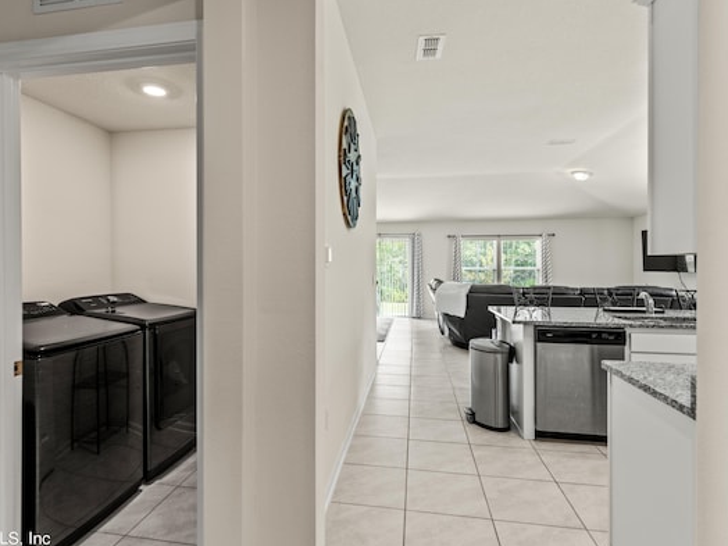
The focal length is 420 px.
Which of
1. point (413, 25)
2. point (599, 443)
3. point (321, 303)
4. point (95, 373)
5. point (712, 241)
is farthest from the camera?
point (599, 443)

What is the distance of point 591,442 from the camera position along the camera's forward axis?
10.4 ft

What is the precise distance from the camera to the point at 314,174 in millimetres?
1337

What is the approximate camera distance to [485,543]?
1997mm

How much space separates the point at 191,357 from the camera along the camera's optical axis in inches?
114

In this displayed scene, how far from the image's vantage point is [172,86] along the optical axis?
99.2 inches

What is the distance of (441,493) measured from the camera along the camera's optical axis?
7.90ft

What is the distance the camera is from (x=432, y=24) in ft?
8.18

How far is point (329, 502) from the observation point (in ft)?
7.50

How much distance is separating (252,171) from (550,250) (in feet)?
32.0

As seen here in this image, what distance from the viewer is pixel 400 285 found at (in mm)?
10481

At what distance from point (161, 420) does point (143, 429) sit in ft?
0.44

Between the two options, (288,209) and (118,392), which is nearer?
(288,209)

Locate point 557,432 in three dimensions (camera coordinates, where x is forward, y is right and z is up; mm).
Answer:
(3181, 1405, -1164)

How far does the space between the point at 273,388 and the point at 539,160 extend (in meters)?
6.30

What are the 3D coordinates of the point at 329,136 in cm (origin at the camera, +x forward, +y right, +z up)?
(219, -18, 71)

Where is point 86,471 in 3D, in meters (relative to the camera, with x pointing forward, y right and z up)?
(2.00, -1.35, -0.97)

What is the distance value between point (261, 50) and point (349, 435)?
8.38 ft

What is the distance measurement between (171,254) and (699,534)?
3.26m

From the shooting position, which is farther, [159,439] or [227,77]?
[159,439]

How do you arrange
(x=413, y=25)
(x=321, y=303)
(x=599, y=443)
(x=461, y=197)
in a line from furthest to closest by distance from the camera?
(x=461, y=197) > (x=599, y=443) > (x=413, y=25) > (x=321, y=303)

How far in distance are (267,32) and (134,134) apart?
2.43 m

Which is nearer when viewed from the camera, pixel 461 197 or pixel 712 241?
pixel 712 241
